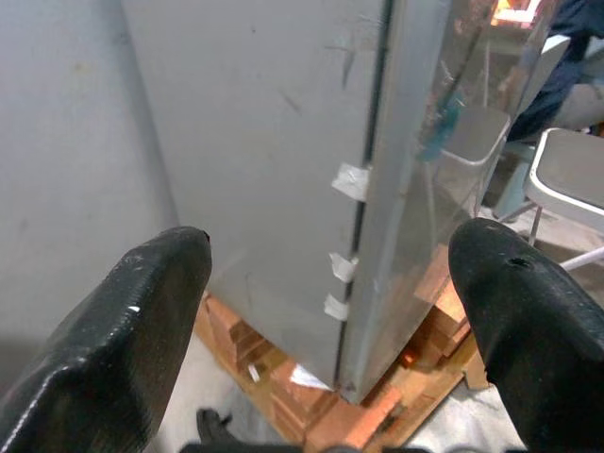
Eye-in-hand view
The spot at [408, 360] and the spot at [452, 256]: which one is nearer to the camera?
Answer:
the spot at [452, 256]
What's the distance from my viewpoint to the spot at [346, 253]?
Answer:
416 millimeters
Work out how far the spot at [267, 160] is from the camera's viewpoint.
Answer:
430 millimeters
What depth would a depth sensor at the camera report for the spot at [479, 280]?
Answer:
85 millimeters
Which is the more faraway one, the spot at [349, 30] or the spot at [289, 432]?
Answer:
the spot at [289, 432]
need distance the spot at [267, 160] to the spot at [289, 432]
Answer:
566 millimeters
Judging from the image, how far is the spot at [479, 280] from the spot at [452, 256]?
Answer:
17 millimeters
